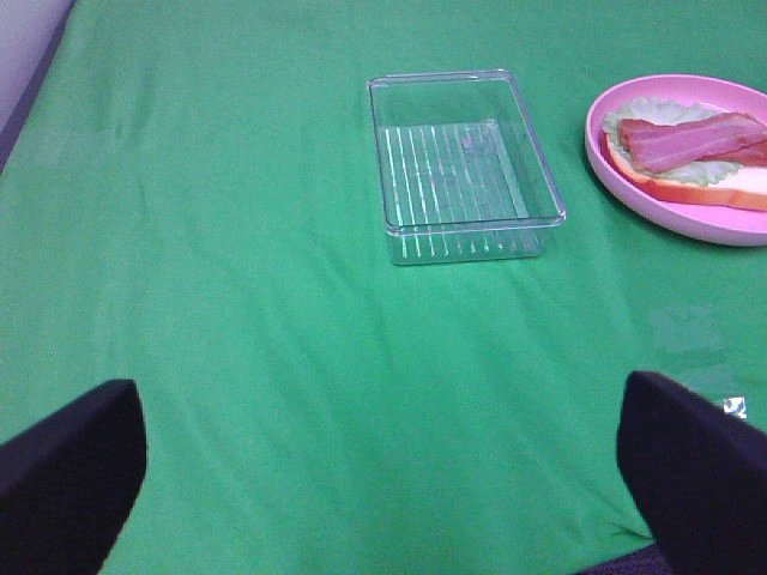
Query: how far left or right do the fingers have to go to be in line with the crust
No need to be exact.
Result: Right 9 in
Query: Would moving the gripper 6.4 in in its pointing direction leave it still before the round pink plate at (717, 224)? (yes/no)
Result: Yes
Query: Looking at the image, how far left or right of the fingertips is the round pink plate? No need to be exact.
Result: Right 10 in
